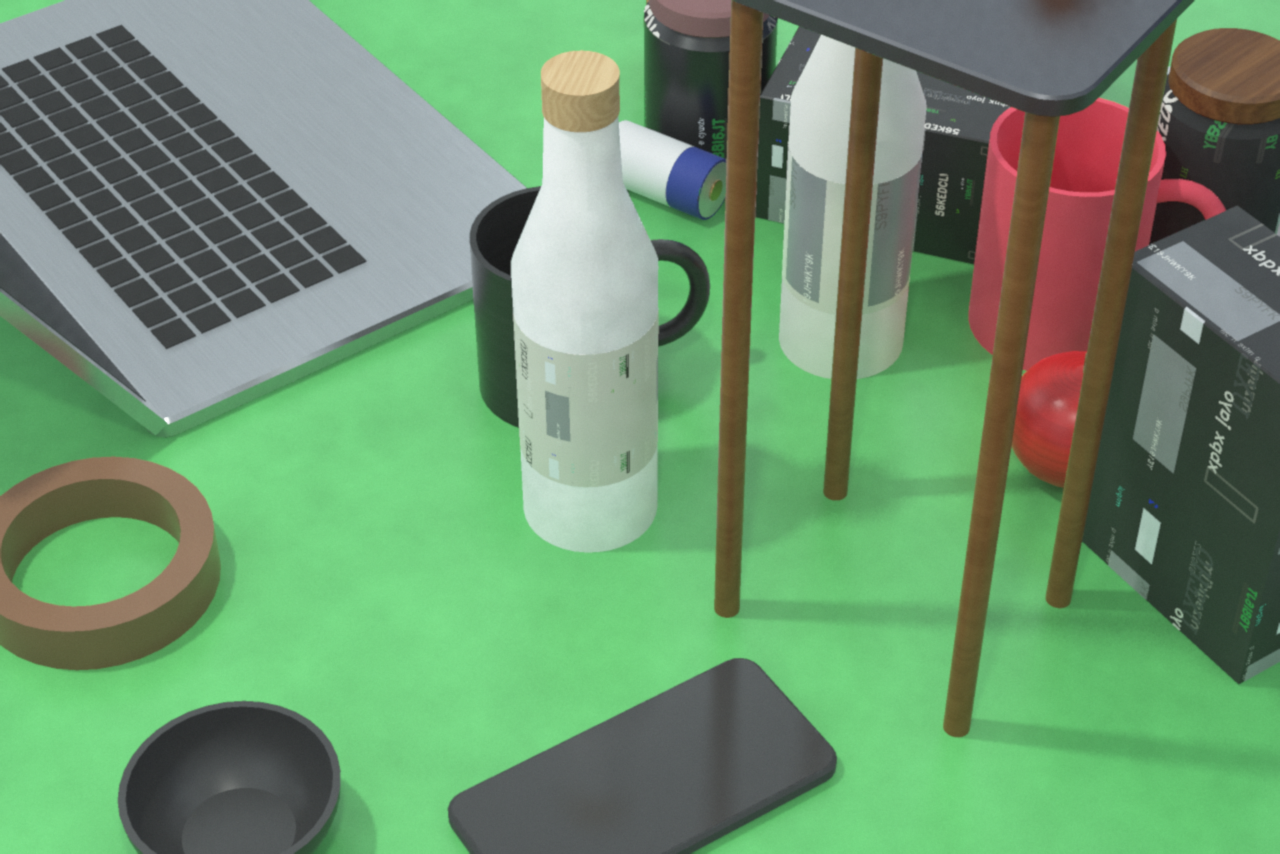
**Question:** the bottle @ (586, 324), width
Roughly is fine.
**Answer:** 6 centimetres.

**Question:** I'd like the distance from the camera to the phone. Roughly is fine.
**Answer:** 91 centimetres.

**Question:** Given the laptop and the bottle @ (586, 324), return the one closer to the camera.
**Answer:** The bottle.

